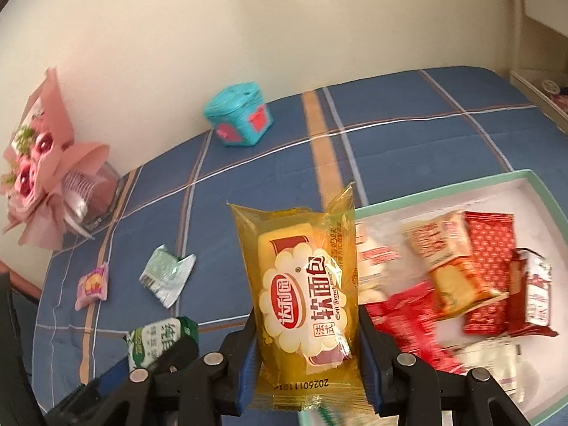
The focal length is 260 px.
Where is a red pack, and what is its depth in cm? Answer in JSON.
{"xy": [490, 232], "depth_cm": 20.0}
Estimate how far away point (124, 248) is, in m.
0.361
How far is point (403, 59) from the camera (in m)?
0.378
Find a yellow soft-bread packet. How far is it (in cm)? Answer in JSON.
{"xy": [300, 260], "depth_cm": 9.8}
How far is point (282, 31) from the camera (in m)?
0.330
